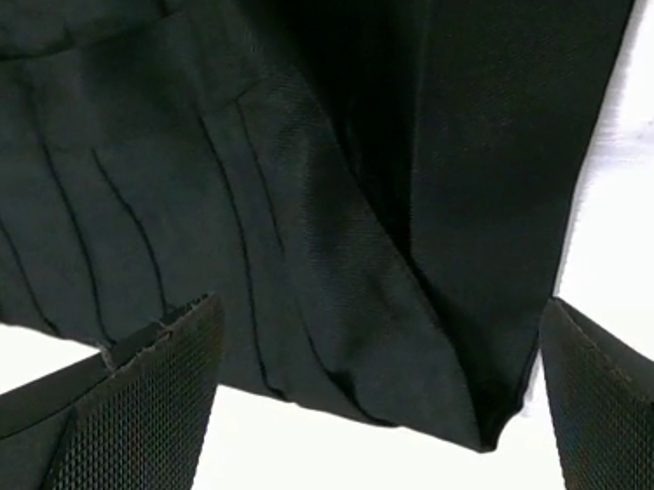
Depth reading at pixel (328,56)?
A: 0.197 m B: 0.414 m
A: 0.197 m
So is the clothing at (340,210) further from the camera than 0.4 m, would you say?
A: Yes B: No
B: No
From where the camera stands, is pixel (395,387) or pixel (367,199) closer?
A: pixel (367,199) B: pixel (395,387)
A: pixel (367,199)
Hey, which is nearer the camera, pixel (546,316) or pixel (640,197)?
A: pixel (546,316) B: pixel (640,197)
A: pixel (546,316)
How far apart are the clothing at (340,210) and pixel (466,170) in real space, point to point?
A: 0.077 m B: 0.156 m C: 0.038 m
C: 0.038 m
